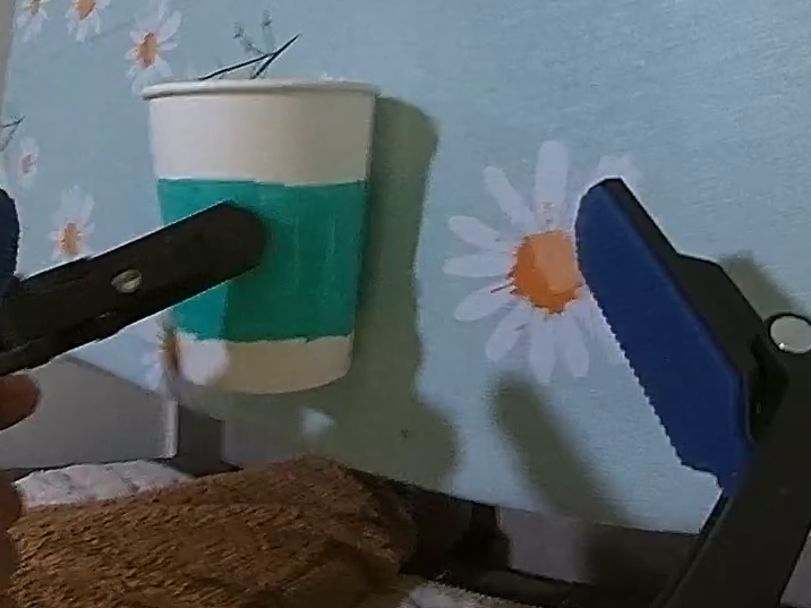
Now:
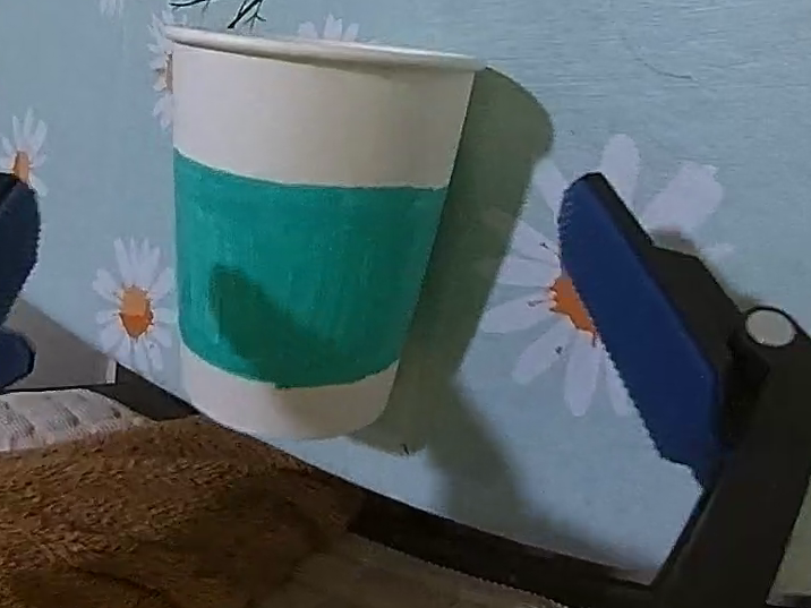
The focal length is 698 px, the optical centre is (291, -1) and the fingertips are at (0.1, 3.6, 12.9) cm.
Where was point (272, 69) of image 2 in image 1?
[214, 103]
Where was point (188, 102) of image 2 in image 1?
[162, 142]
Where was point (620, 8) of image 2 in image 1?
[546, 37]
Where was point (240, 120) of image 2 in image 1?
[196, 148]
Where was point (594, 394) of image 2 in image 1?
[555, 363]
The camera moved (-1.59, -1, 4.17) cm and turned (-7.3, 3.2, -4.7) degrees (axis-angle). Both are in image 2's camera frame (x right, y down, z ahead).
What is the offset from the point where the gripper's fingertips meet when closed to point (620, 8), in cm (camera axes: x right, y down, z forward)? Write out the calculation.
Match in image 1: (546, 37)
Lens distortion: too large to triangulate
Depth by eye ≈ 15.0 cm
Right of the camera ≈ 7.7 cm
Down from the camera ≈ 0.2 cm
Offset = (right, down, depth) - fingertips = (7.7, 0.2, 15.0) - (0.1, 3.6, 12.9) = (7.6, -3.4, 2.1) cm
Would closing now pinch that exact spot? no
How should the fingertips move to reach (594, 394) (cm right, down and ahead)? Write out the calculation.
Match in image 1: (555, 363)
Lens distortion: too large to triangulate
Depth by eye ≈ 12.9 cm
Right of the camera ≈ 6.9 cm
Down from the camera ≈ 9.0 cm
Offset = (right, down, depth) - fingertips = (6.9, 9.0, 12.9) - (0.1, 3.6, 12.9) = (6.8, 5.4, 0.0) cm
Would closing now pinch that exact spot? no
